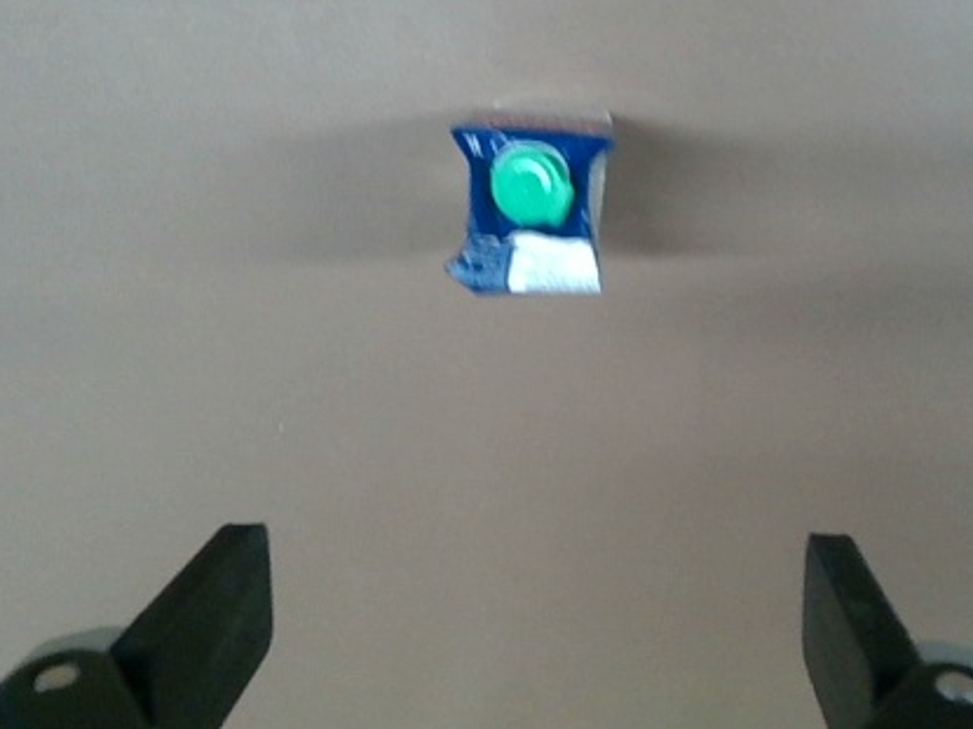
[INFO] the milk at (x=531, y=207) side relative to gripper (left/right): left
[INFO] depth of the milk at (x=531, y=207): 37.9 centimetres
